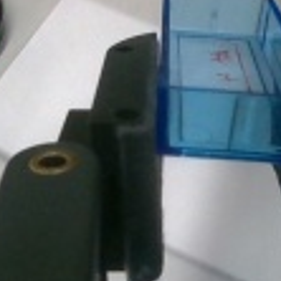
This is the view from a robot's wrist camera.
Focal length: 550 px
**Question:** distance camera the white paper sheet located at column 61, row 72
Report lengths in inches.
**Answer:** About 9.9 inches from the camera.

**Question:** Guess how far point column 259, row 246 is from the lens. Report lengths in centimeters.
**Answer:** 21.8 centimeters or so.

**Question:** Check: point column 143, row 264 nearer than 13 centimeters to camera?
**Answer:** yes

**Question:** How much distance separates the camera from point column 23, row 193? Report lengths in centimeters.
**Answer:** Depth: 7.3 centimeters.

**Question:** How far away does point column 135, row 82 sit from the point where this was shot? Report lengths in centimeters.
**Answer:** 9.8 centimeters or so.

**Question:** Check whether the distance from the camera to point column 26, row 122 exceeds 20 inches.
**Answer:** no

